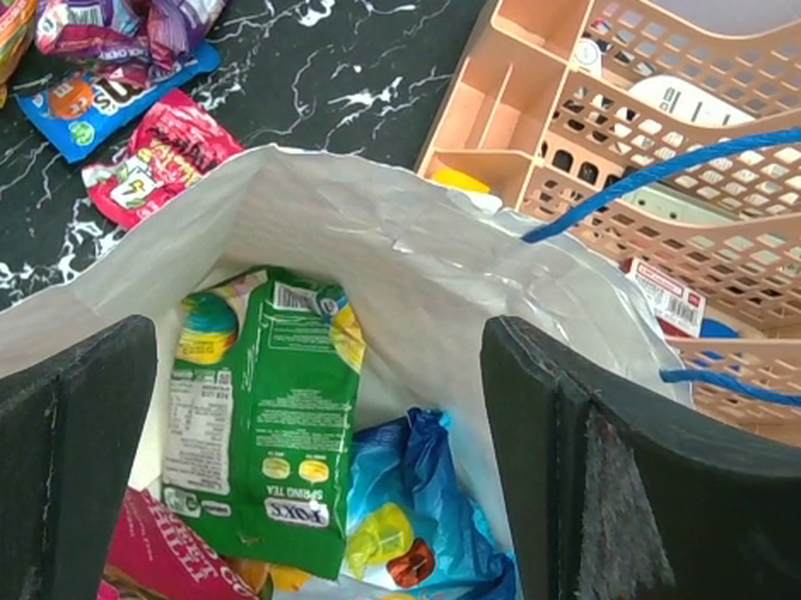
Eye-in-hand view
Is the green packet at (270, 349) sitting left or right of the fingertips?
Left, as far as I can tell.
What is the depth gap between the gripper fingertips and the green packet at (270, 349), along the approach direction only?
Roughly 133 mm.
Lateral offset direction of the blue packet at (426, 587) relative to the TCP: left or right?
For the blue packet at (426, 587), it's right.
If the end effector travels 400 mm straight along where it's pointed, does it stop short of the pink packet at (178, 142)? True or false?
false
